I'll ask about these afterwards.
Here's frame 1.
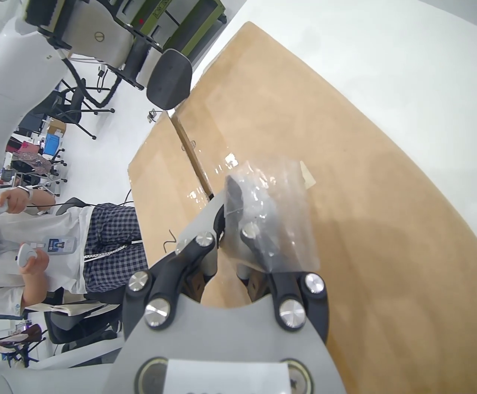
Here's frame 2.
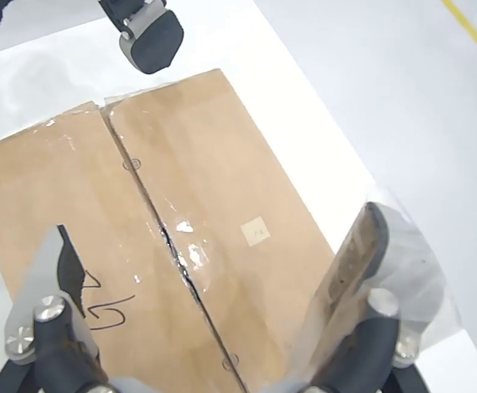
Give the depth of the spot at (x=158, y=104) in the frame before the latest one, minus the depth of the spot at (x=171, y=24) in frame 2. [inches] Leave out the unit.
-2
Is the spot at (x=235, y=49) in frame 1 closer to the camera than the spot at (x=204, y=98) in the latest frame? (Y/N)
Y
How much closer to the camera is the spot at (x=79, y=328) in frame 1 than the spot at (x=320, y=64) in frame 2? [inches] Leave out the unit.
17
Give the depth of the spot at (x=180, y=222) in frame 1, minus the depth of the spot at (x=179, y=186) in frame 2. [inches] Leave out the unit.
-2
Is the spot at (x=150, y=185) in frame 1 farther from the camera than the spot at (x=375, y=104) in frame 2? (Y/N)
N
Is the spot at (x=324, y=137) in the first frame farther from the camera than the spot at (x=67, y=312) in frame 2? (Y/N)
Y
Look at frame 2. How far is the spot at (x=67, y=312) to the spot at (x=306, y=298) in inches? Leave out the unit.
7
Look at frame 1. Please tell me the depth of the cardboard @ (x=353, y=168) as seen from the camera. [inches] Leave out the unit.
4
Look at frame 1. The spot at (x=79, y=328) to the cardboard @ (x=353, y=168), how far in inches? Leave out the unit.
60
